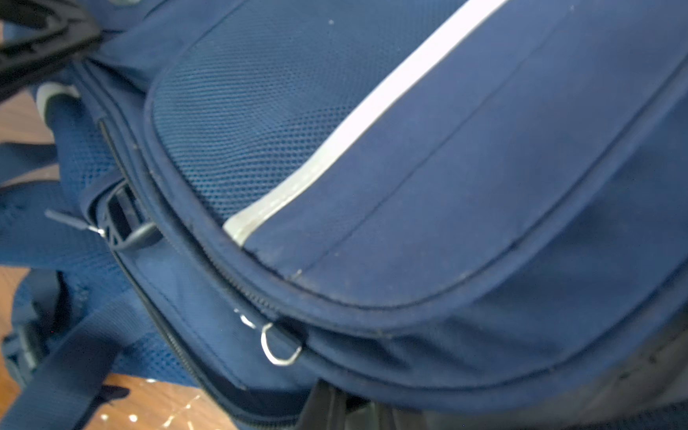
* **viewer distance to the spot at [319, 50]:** 97 mm
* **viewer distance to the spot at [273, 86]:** 95 mm
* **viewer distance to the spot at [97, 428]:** 180 mm
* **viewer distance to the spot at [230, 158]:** 87 mm
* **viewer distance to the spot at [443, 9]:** 88 mm
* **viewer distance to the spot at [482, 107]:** 74 mm
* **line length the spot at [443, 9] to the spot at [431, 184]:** 59 mm
